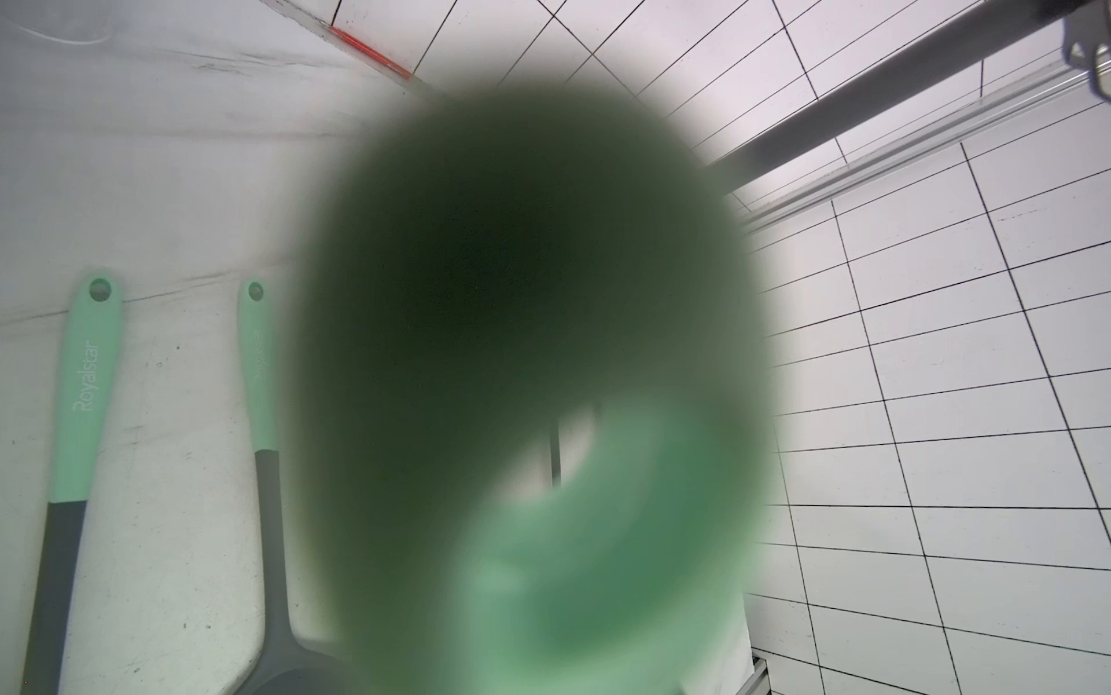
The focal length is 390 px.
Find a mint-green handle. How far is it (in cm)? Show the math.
Pixel: (256, 324)
Edge pixels: (255, 278), (260, 449)
Size in the image = sqrt((260 - 255)^2 + (449 - 278)^2) = 171 px
Real size ≈ 10.8 cm
Distance from the camera = focal length * real size / size in the image = 390 * 10.8 / 171 = 24.6 cm
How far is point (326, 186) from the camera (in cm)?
31.8
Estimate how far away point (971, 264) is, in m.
0.52
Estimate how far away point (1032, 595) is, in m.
0.45
